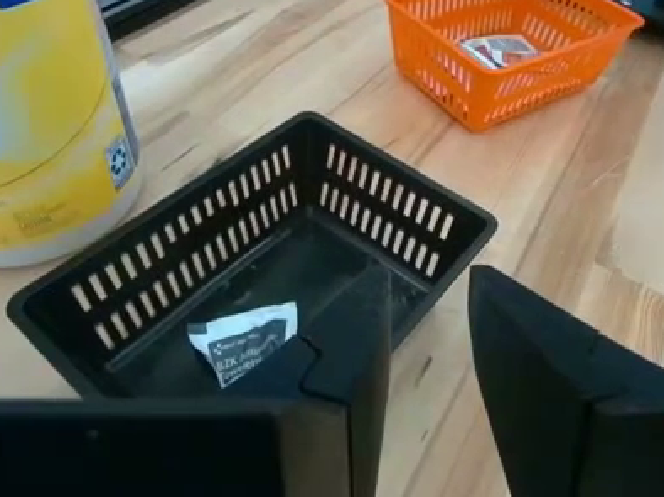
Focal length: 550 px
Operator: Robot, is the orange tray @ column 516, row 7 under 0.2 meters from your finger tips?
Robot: No
